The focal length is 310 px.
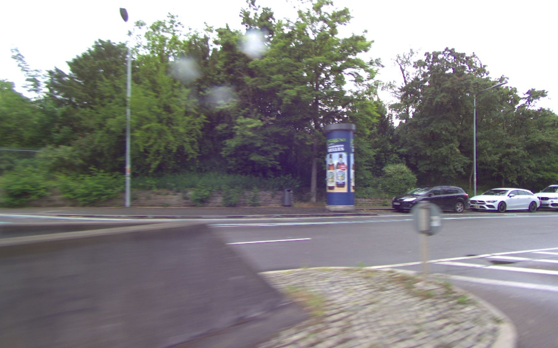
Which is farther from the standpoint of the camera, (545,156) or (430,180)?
(545,156)

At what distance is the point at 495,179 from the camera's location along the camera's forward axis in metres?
29.0

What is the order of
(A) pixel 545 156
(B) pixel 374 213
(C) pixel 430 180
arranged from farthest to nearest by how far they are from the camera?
1. (A) pixel 545 156
2. (C) pixel 430 180
3. (B) pixel 374 213

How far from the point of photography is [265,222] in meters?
10.8

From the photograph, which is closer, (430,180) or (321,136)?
(321,136)

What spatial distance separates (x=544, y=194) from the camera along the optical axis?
20364 mm

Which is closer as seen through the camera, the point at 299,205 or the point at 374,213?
the point at 374,213

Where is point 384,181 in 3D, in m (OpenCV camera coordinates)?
(7.17, 0.51, 20.89)

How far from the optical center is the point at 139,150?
52.4 feet

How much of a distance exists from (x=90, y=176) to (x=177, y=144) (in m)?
4.73

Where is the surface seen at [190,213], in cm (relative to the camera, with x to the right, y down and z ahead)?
(-354, 153, 1222)

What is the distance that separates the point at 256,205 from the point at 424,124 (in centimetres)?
1462

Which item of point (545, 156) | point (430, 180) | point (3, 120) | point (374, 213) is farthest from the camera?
point (545, 156)

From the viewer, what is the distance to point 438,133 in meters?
22.0

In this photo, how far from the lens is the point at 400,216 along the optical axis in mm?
13698

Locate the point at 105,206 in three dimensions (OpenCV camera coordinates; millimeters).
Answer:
(-8020, 1425, 14208)

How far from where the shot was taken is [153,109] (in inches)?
577

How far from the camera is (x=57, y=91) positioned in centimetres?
1699

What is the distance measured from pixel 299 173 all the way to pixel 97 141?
1235cm

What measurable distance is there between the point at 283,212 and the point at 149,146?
8583mm

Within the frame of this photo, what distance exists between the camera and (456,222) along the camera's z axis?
463 inches

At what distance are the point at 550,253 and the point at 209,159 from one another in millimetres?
16165

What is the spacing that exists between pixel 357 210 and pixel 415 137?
1099cm
